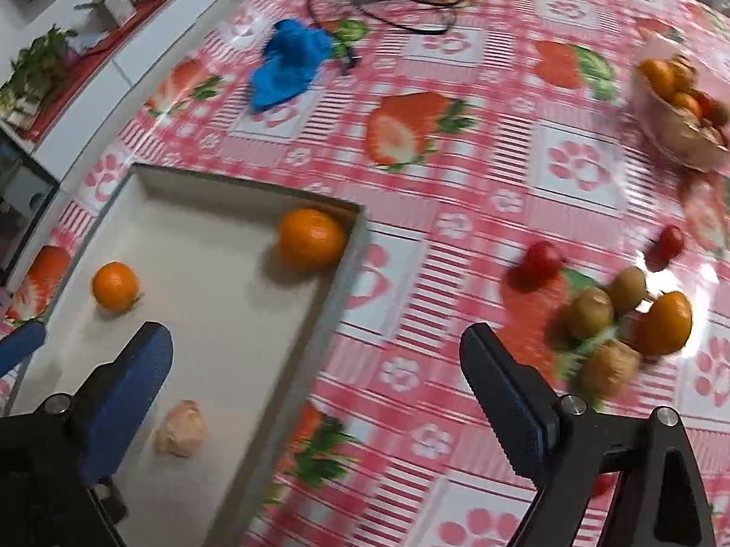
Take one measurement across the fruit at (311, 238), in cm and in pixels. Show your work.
True size ≈ 3.5 cm
Opposite edges: (309, 270), (314, 209)
Apparent size = √((314 - 309)² + (270 - 209)²) = 61 px
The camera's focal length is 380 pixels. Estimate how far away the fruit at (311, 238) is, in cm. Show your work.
Depth = focal length × true size / apparent size = 380 × 3.5 / 61 = 21.8 cm
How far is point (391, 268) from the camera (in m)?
0.212
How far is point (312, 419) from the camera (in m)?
0.178
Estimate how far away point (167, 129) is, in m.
0.340
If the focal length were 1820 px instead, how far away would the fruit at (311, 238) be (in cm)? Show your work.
Depth = focal length × true size / apparent size = 1820 × 3.5 / 61 = 104.4 cm
